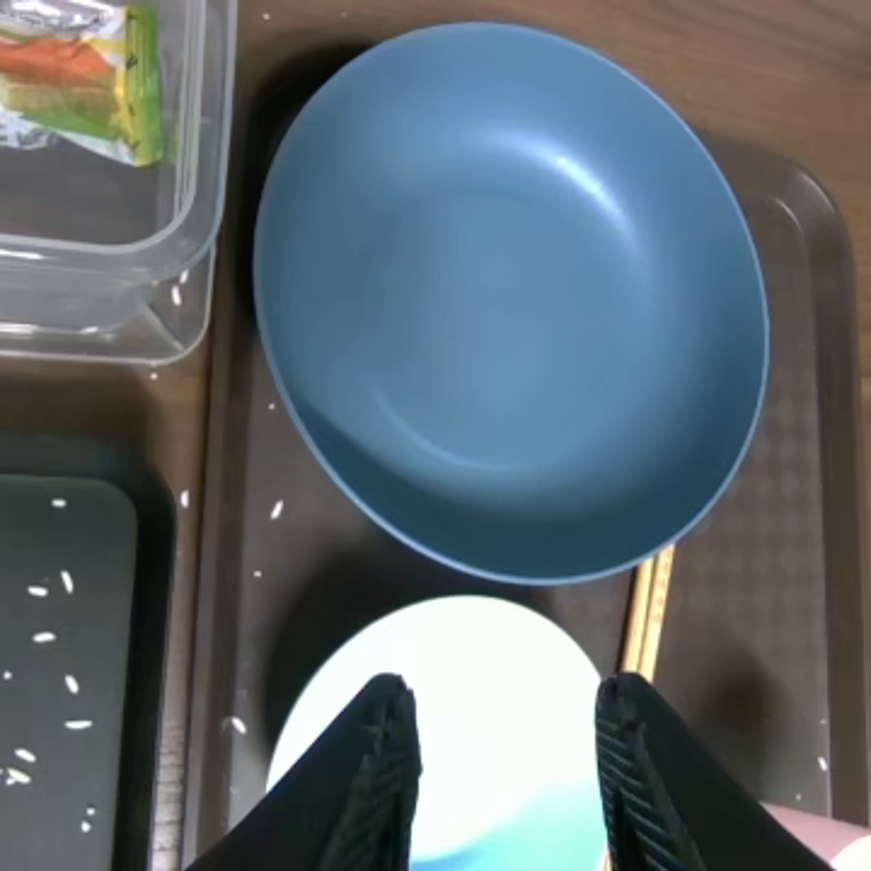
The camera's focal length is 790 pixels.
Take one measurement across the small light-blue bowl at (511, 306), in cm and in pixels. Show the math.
Actual size: about 20.2 cm
Edge pixels: (361, 58), (660, 545)
Size in the image = sqrt((660 - 361)^2 + (545 - 58)^2) = 571 px
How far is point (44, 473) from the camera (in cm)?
24.6
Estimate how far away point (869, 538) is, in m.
0.399
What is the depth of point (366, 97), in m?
0.279
